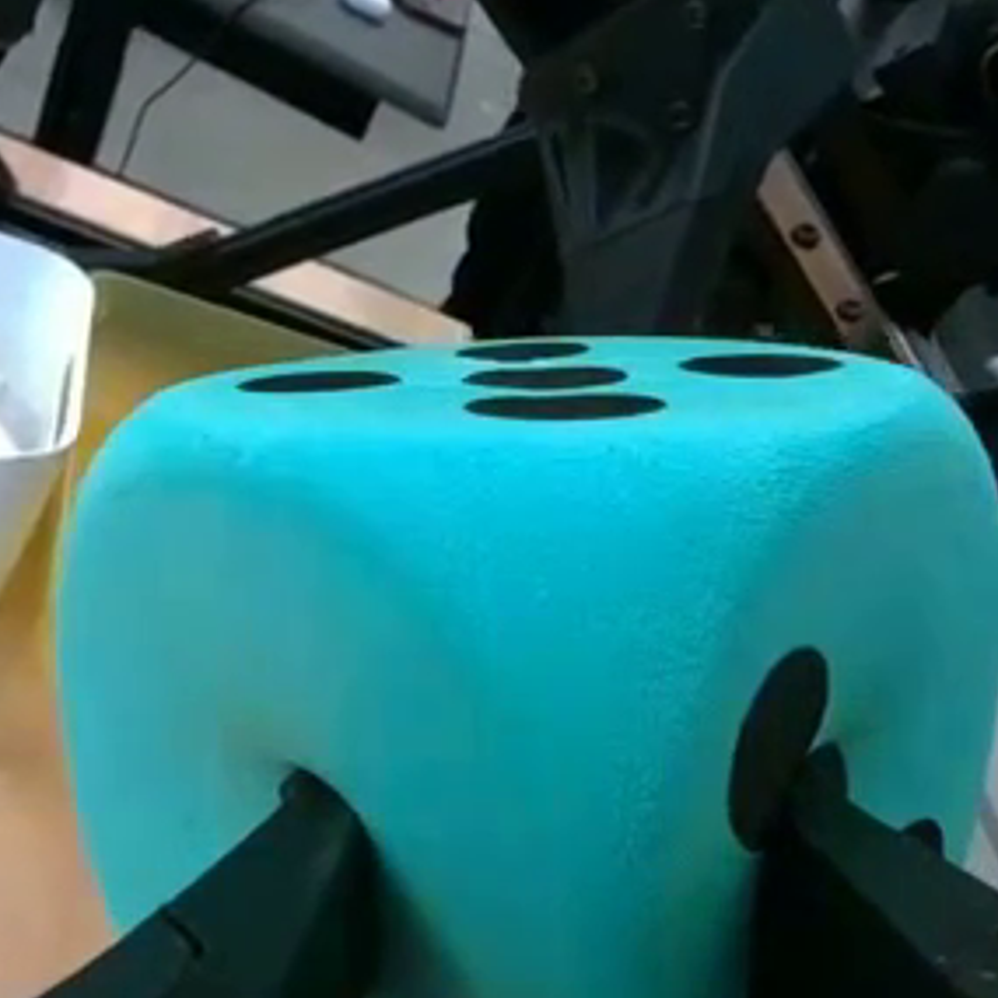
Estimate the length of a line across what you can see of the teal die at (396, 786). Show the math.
Real span ≈ 9.7 cm
Endpoints: (75, 786), (978, 786)
Span in pixels = 978 − 75 = 903 px
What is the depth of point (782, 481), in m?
0.084
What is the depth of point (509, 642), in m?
0.080
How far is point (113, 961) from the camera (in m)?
0.068
